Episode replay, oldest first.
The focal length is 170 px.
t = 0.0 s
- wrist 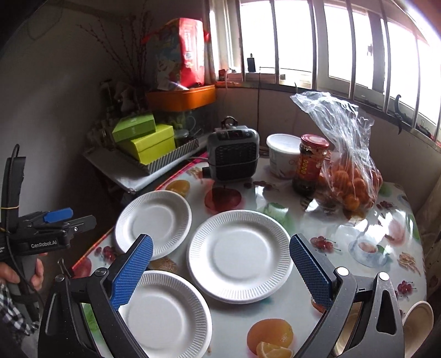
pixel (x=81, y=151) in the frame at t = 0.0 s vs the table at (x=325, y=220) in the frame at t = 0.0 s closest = The table at (x=325, y=220) in the frame at t = 0.0 s.
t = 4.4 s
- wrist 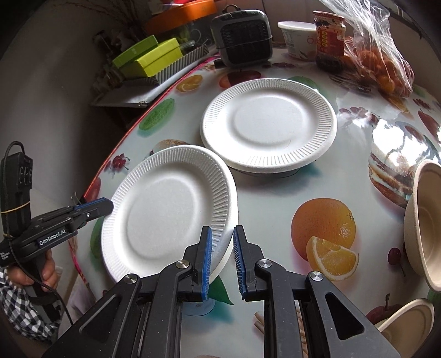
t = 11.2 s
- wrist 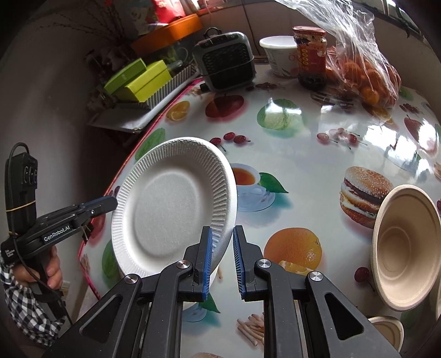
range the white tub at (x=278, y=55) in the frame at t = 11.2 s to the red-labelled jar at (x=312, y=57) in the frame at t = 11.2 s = 8.5 centimeters.
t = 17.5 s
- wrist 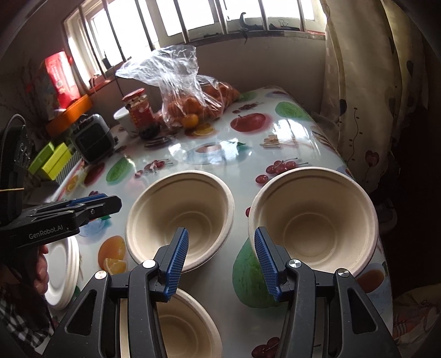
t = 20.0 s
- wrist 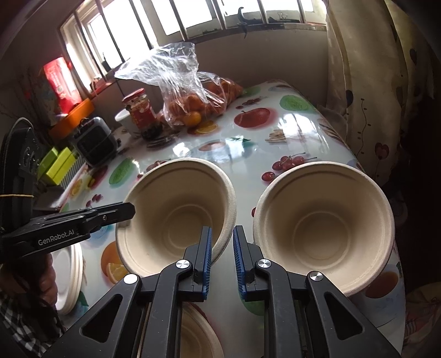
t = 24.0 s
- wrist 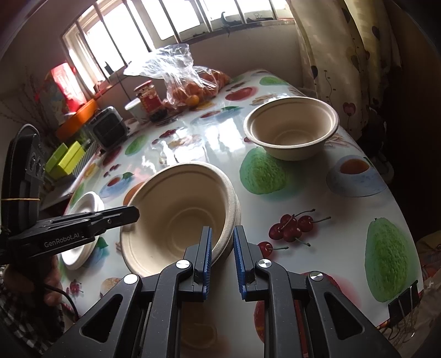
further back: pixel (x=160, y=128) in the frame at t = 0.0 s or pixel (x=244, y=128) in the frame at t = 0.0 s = Pixel (x=160, y=128) in the frame at t = 0.0 s.
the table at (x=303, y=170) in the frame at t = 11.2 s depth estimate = 20.2 centimeters.
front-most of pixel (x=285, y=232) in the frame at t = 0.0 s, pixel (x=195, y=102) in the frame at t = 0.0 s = Pixel (x=285, y=232) in the frame at t = 0.0 s.
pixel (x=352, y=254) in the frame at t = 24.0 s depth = 11.7 centimeters.
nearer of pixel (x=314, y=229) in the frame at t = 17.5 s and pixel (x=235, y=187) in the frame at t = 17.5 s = Pixel (x=314, y=229) in the frame at t = 17.5 s.
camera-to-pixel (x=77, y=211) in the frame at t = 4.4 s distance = 13.6 centimeters.
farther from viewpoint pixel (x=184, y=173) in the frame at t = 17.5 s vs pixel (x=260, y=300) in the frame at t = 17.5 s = Pixel (x=184, y=173) in the frame at t = 17.5 s.
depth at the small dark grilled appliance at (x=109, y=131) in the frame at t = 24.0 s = 46.0 centimeters.
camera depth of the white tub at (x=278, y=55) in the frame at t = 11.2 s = 26.7 centimeters.
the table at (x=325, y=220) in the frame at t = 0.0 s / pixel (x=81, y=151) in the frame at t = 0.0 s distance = 120.0 centimeters.
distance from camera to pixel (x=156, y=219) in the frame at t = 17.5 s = 21.4 centimeters.
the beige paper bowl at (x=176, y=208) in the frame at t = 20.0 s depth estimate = 20.0 centimeters.
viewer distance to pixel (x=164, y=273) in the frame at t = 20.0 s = 7.0 centimeters.
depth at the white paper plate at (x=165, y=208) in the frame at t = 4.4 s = 17.2 centimeters.
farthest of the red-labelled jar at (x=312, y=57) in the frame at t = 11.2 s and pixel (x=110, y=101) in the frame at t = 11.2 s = Pixel (x=110, y=101) in the frame at t = 11.2 s.
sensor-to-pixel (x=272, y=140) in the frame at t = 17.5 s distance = 29.5 centimeters.
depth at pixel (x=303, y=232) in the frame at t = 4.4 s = 13.4 centimeters.
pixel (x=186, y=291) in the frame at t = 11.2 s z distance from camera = 6.4 centimeters.
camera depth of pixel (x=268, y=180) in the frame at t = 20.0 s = 22.4 centimeters.
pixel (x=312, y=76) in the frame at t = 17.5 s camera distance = 45.2 centimeters.
